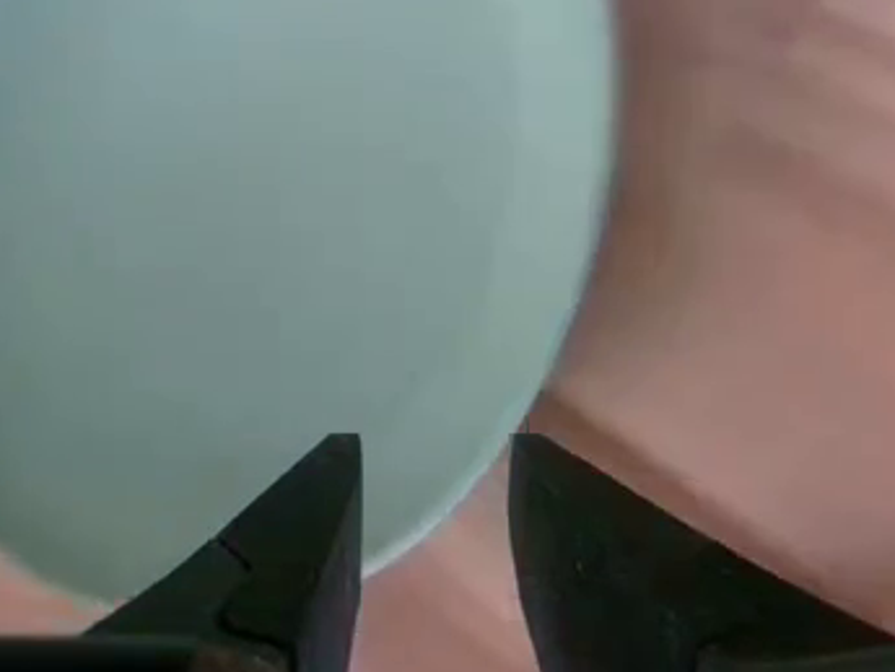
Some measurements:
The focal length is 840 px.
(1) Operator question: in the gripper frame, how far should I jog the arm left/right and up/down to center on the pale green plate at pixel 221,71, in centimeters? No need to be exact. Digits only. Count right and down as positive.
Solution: -4, -4
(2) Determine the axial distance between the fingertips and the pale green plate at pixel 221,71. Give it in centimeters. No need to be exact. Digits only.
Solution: 10
